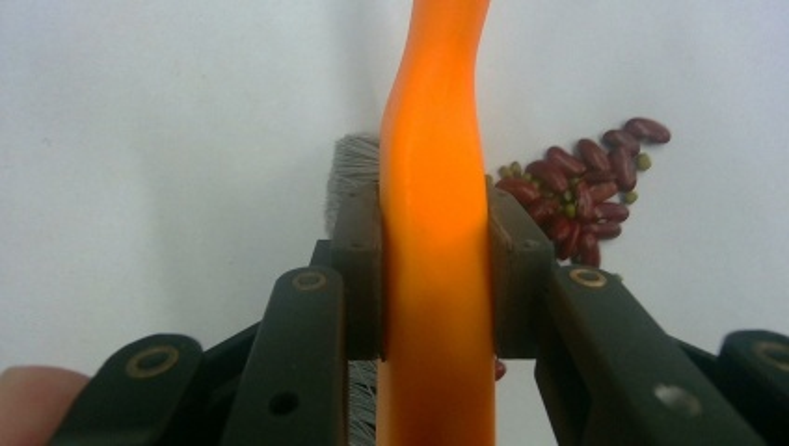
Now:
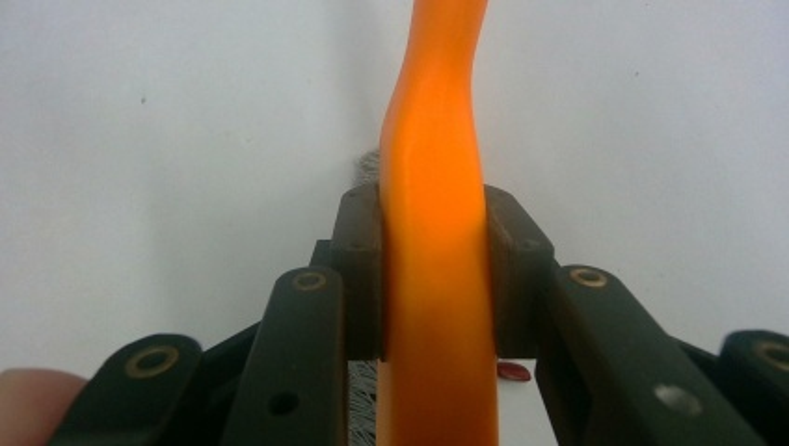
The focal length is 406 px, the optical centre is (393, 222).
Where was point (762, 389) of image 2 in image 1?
on the gripper
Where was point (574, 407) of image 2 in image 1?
on the gripper
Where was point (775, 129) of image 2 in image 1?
out of view
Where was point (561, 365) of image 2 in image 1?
on the gripper
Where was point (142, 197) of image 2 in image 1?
[345, 86]
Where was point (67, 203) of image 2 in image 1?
[273, 89]
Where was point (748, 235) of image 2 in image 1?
out of view
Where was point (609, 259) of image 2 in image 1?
out of view
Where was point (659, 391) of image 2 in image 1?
on the gripper
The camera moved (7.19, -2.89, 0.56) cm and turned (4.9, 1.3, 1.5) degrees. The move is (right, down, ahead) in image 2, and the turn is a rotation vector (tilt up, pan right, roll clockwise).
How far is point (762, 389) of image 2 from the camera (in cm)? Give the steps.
Same point in image 1: it moves with the camera, so can't triangulate
Depth ≈ 5.3 cm
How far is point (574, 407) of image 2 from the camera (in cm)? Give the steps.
Same point in image 1: it moves with the camera, so can't triangulate
Depth ≈ 6.4 cm
